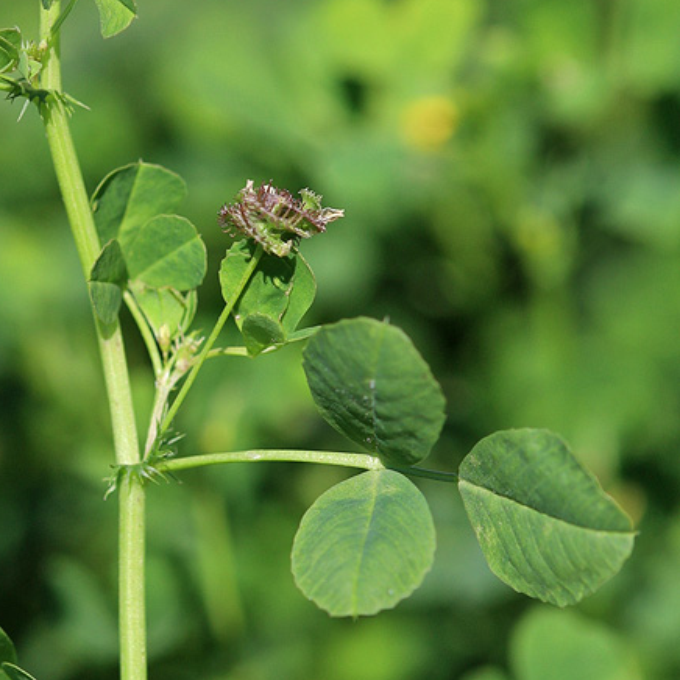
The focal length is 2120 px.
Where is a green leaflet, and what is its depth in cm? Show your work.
Location: (543, 517)
Opposite edges: (479, 442), (601, 584)
Size in pixels = √((601 − 479)² + (584 − 442)²) = 187 px
Physical size ≈ 1.3 cm
Depth = focal length × physical size / size in pixels = 2120 × 1.3 / 187 = 14.7 cm
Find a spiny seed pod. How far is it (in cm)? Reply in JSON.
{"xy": [276, 217], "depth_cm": 16.0}
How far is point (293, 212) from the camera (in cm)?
16.1
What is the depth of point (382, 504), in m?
0.16
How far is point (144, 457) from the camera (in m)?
0.16
